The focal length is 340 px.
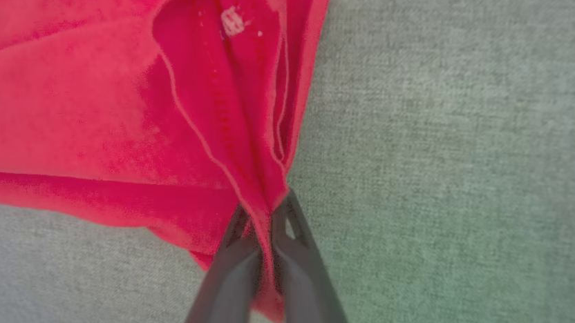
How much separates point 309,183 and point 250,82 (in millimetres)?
36

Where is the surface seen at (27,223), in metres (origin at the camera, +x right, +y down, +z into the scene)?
(-0.110, 0.027, 0.138)

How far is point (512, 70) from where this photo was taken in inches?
3.52

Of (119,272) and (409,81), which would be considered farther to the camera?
(119,272)

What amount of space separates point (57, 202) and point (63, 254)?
0.025 metres

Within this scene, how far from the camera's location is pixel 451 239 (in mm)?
100

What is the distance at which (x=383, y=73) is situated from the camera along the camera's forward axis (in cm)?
9.6

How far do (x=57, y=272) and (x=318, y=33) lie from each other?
14.1cm

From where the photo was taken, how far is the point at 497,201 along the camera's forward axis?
0.095 meters

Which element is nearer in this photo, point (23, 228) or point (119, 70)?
point (119, 70)

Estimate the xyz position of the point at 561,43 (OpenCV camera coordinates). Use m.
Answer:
(0.069, -0.030, 0.086)

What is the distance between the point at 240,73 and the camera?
92 millimetres

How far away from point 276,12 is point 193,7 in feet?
0.078

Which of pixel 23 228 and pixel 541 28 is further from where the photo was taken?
pixel 23 228

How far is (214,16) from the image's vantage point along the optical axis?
0.091 meters

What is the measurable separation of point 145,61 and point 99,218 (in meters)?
0.062

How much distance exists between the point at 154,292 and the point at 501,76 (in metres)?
0.132

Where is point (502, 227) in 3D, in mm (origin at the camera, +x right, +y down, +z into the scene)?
(57, 18, 96)

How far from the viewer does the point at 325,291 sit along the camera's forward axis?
6.6 cm

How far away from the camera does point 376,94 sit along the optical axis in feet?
0.320

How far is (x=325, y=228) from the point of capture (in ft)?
0.351
